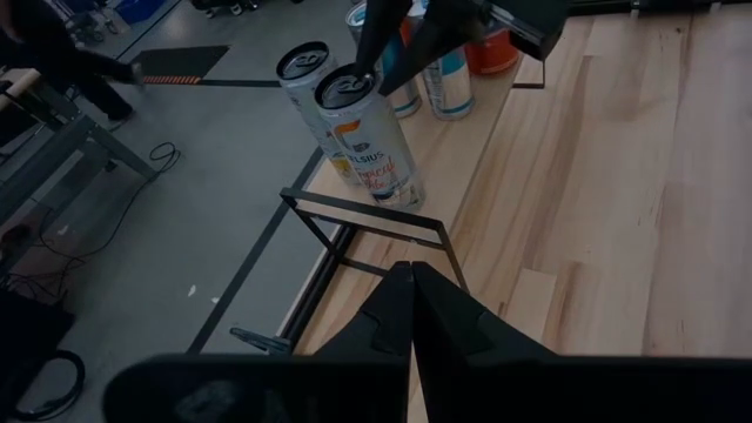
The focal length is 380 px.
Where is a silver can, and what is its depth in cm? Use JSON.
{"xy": [356, 111], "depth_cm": 30.7}
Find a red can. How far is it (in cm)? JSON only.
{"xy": [491, 53], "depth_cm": 45.2}
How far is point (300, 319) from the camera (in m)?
0.533
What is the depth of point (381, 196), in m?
0.389
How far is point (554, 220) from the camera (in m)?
0.503
